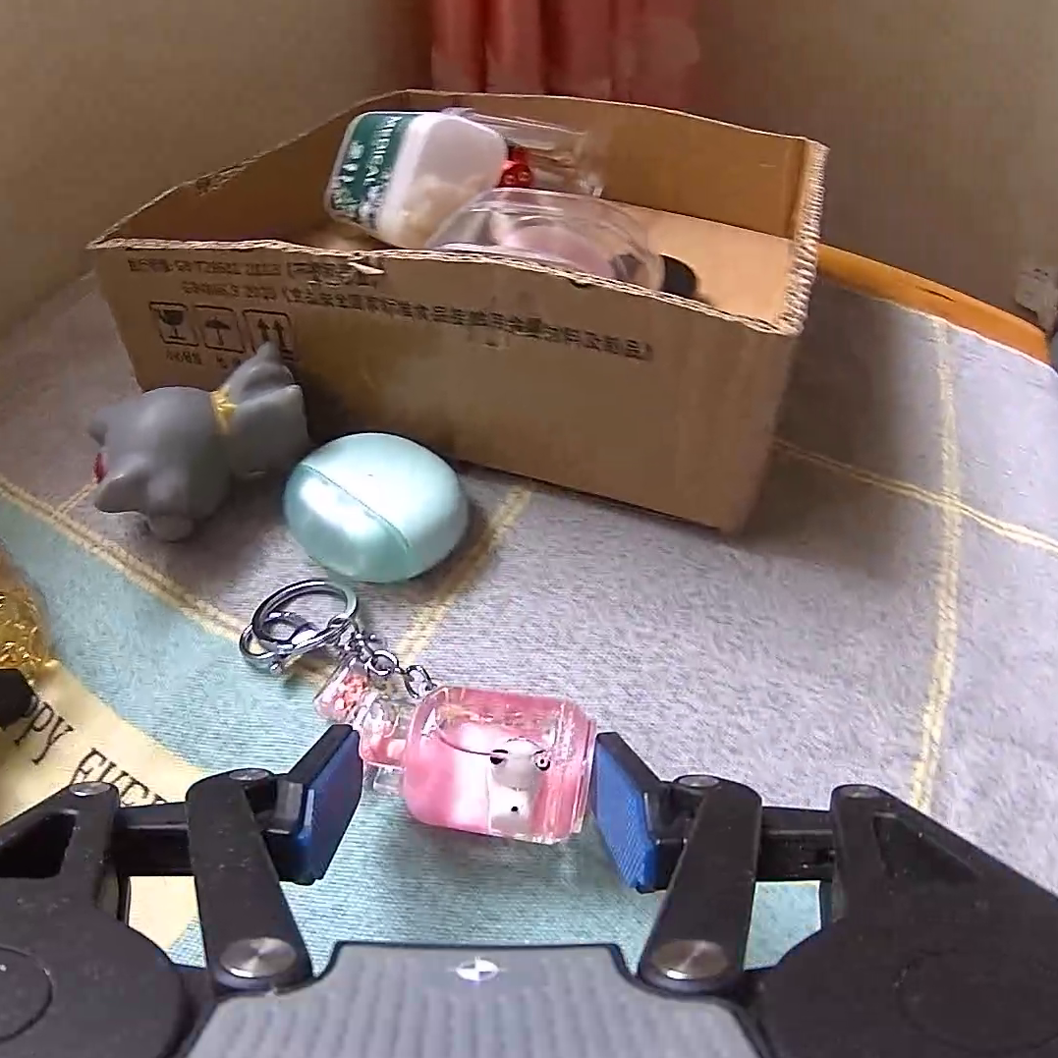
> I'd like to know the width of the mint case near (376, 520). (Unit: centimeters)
It measures about 4.9 centimeters.
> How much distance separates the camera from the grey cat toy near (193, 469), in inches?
Roughly 8.4 inches.
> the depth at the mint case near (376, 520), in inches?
Its depth is about 8.3 inches.
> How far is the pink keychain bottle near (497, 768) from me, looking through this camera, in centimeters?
12.9 centimeters or so.
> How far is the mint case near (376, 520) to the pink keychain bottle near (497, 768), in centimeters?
Around 10.1 centimeters.
